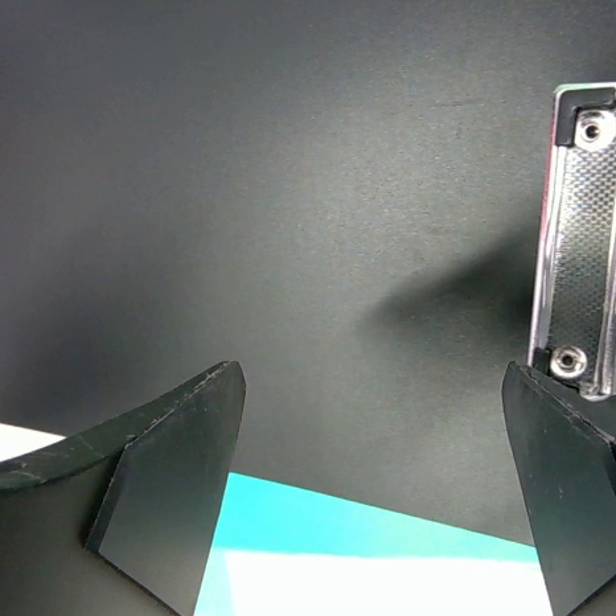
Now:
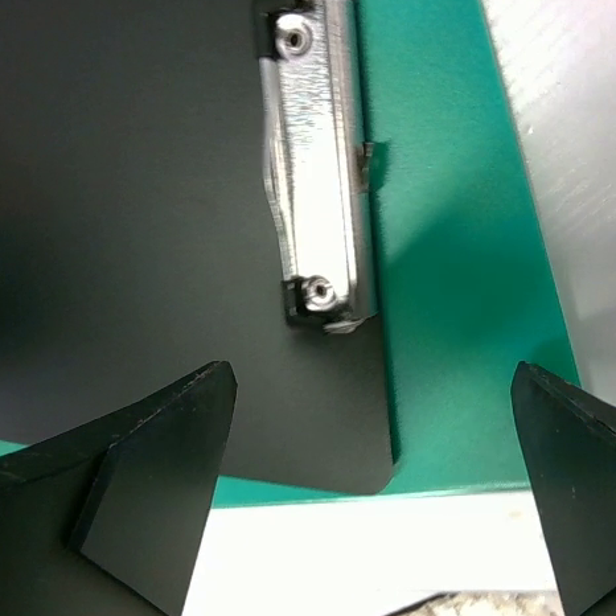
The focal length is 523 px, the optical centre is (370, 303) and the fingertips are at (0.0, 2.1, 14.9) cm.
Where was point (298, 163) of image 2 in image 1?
[572, 242]
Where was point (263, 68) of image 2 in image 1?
[558, 153]
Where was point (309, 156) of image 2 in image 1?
[586, 237]
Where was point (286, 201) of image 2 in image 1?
[551, 274]
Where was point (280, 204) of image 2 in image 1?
[545, 275]
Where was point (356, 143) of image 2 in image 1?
out of view
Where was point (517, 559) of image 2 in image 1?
out of view
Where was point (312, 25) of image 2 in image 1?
out of view
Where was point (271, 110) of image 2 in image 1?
[556, 191]
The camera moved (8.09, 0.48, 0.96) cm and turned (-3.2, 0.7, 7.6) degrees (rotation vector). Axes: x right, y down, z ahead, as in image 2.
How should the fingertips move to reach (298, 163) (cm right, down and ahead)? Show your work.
In image 1: (572, 242)
Lens distortion: small
Without the rotation = (572, 242) rotated by (3.2, -0.7, -7.6) degrees = (555, 187)
Parallax in x = 555 - 298 = 257 px
Pixels from centre = 555 - 370 = 185 px
Depth = (focal length × move right - pixels from centre × move ahead) / parallax = (523 × 8.09 - 185 × 0.96) / 257 = (4231.07 - 177.6) / 257 = 4053.47 / 257 = 15.8 cm
Right of the camera = (x - centre x) × depth / focal length = (298 - 370) × 15.8 / 523 = -2.2 cm
Down from the camera = (y - centre y) × depth / focal length = (163 - 303) × 15.8 / 523 = -4.2 cm
Offset = (right, down, depth) - fingertips = (-2.2, -4.2, 15.8) - (0.0, 2.1, 14.9) = (-2.2, -6.3, 0.9) cm
Between the fingers? no
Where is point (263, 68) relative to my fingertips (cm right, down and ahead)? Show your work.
In image 1: (558, 153)
Lens distortion: small
Without the rotation = (558, 153) rotated by (3.2, -0.7, -7.6) degrees = (531, 98)
Parallax in x = 531 - 263 = 268 px
Pixels from centre = 531 - 370 = 161 px
Depth = (focal length × move right - pixels from centre × move ahead) / parallax = (523 × 8.09 - 161 × 0.96) / 268 = (4231.07 - 154.56) / 268 = 4076.51 / 268 = 15.2 cm
Right of the camera = (x - centre x) × depth / focal length = (263 - 370) × 15.2 / 523 = -3.1 cm
Down from the camera = (y - centre y) × depth / focal length = (68 - 303) × 15.2 / 523 = -6.8 cm
Offset = (right, down, depth) - fingertips = (-3.1, -6.8, 15.2) - (0.0, 2.1, 14.9) = (-3.1, -8.9, 0.3) cm
Between the fingers? no
